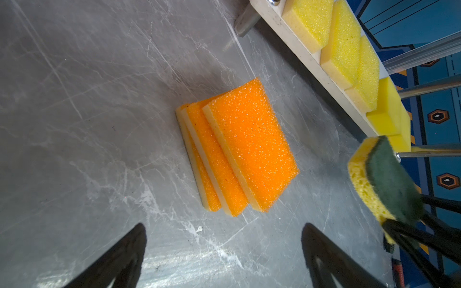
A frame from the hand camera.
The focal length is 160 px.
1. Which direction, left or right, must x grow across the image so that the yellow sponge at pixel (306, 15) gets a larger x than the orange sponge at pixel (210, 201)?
right
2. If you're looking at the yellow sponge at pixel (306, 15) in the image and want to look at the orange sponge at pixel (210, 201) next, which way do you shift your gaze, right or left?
left
